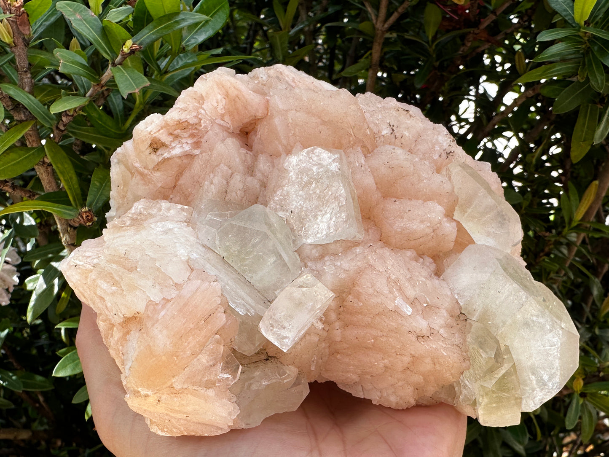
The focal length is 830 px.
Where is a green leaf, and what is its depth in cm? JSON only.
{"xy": [166, 26], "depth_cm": 43.2}
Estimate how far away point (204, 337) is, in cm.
37.6
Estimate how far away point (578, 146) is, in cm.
53.5
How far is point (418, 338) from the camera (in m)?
0.40
